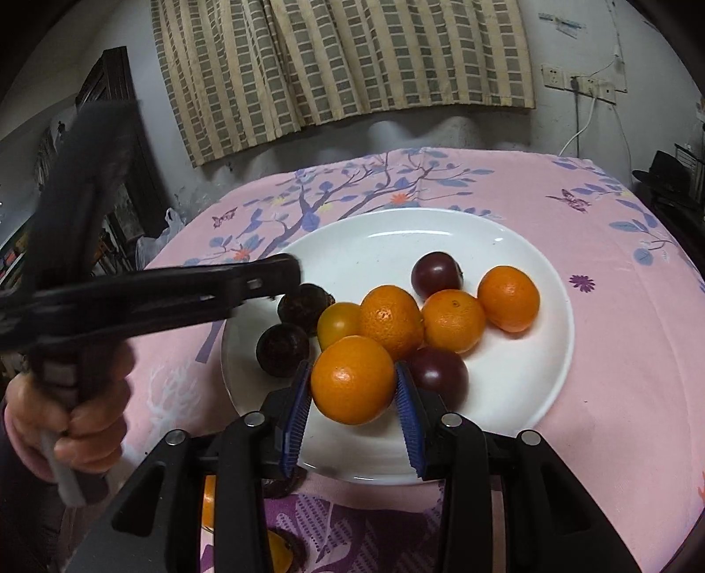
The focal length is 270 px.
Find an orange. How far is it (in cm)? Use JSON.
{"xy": [352, 379], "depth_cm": 10.1}
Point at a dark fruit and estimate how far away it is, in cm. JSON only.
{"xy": [282, 487], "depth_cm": 12.0}
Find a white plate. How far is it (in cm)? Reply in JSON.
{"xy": [520, 396], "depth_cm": 12.5}
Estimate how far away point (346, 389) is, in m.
0.102
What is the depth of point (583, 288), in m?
0.173
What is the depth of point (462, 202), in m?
0.320
